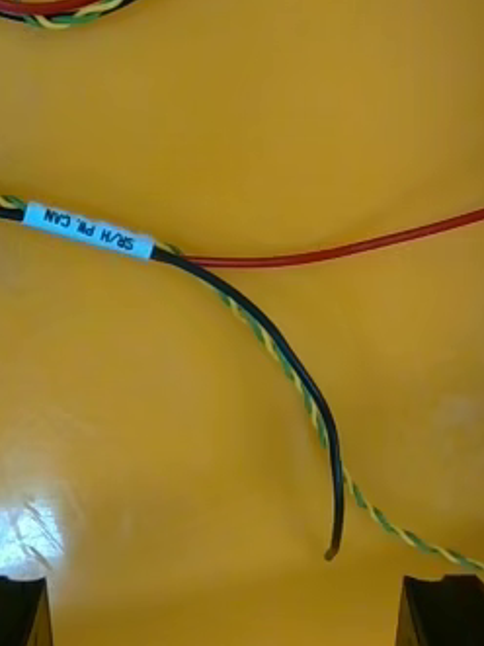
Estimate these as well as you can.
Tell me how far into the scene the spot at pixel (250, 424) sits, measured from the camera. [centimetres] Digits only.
17
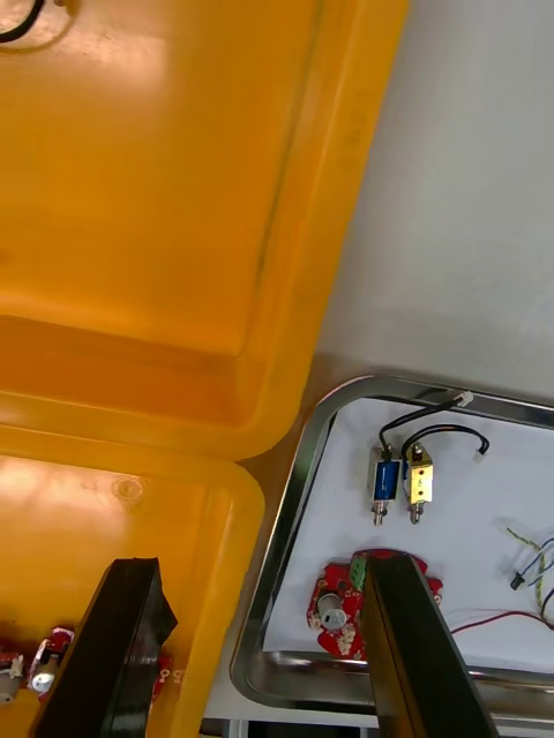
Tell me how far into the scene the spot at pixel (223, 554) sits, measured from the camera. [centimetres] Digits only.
21
